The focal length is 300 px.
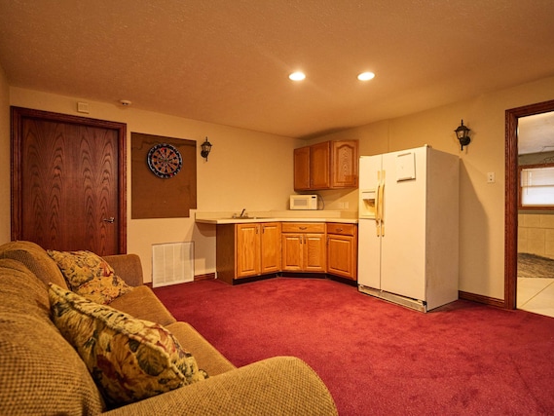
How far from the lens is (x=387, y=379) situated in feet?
6.03

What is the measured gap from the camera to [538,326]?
2.61m

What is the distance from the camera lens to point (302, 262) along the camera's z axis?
14.2 ft

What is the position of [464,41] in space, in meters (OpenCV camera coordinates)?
(1.38, -1.22, 2.20)

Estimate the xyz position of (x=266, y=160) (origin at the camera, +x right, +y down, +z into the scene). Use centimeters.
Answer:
(-18, -79, 499)

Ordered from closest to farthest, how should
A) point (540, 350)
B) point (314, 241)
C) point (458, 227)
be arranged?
point (540, 350), point (458, 227), point (314, 241)

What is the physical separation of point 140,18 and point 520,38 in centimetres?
266

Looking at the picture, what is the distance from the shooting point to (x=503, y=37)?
7.04 ft

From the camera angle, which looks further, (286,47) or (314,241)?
(314,241)

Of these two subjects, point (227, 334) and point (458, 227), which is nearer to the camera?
point (227, 334)

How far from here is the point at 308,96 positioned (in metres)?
3.34

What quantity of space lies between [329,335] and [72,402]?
216 cm

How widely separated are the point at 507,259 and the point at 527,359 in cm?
130

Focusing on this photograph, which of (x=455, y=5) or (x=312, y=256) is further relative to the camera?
(x=312, y=256)

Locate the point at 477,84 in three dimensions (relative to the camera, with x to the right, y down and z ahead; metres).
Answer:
(1.99, -1.23, 2.97)

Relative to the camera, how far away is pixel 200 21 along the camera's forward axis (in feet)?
6.55

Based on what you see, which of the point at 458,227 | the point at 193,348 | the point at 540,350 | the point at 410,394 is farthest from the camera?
the point at 458,227

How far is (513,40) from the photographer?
85.9 inches

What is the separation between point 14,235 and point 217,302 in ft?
7.18

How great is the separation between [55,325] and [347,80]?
9.44ft

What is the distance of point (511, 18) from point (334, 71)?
126cm

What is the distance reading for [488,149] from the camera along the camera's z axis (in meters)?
3.23

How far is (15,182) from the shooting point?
3085 millimetres
